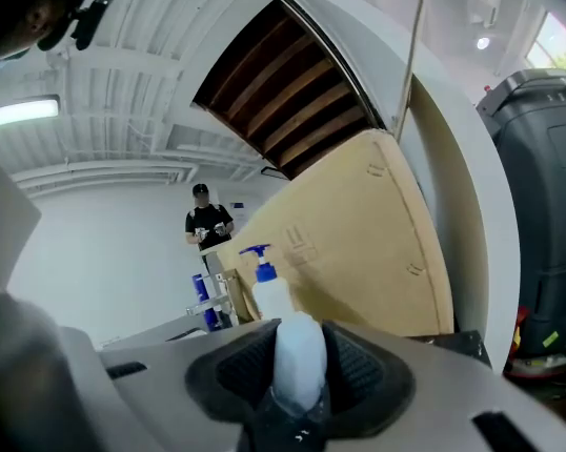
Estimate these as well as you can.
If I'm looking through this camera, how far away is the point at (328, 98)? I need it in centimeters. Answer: 134
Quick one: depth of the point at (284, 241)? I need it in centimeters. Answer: 26
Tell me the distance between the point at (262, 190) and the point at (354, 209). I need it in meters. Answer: 3.54
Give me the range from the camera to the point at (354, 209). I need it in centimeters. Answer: 18
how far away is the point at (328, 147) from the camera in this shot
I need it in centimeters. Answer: 191
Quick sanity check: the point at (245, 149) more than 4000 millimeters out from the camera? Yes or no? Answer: No
